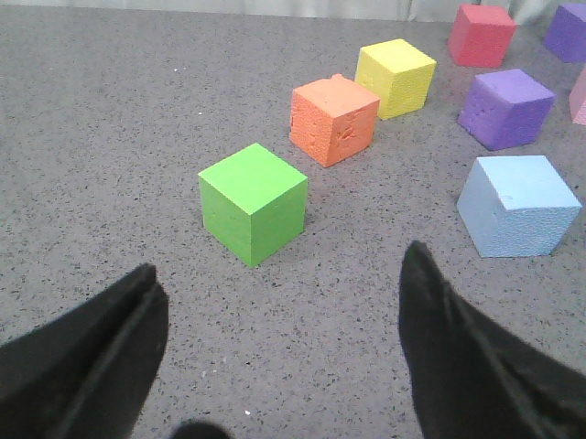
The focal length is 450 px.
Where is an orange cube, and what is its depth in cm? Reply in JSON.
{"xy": [334, 110], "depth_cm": 41.4}
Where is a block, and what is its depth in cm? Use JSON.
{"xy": [253, 192], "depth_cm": 32.8}
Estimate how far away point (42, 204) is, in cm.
39.4
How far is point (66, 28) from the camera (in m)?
0.64
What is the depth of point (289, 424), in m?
0.27
